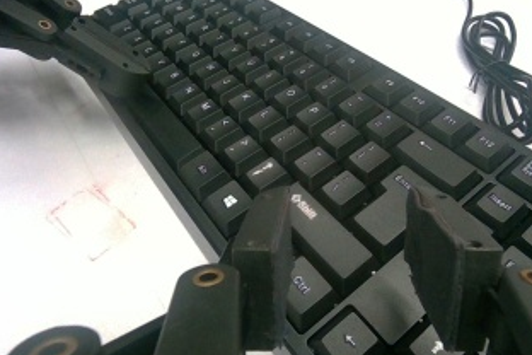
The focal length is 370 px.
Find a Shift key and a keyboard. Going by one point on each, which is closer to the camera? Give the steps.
Shift key: pixel (331, 248), depth ~ 13.5 cm
Keyboard: pixel (270, 108), depth ~ 18.3 cm
Compare the depths: 13.5 < 18.3
Closer to the camera: Shift key
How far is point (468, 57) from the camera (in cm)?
23.2
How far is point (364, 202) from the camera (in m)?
0.149
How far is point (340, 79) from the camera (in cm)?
19.9
